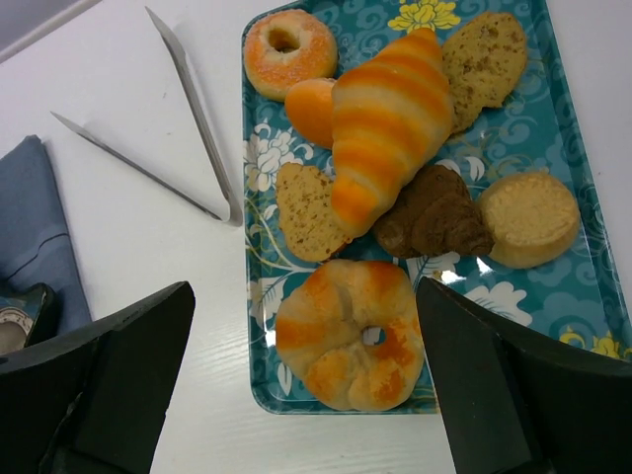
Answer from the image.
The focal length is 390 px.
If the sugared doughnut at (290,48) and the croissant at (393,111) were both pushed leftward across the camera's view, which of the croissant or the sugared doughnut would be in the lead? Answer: The sugared doughnut
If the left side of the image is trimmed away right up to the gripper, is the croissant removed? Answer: No
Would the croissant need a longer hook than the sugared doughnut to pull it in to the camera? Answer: No
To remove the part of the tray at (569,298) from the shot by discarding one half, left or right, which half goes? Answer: Right
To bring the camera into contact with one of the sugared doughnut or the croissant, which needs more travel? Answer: The sugared doughnut
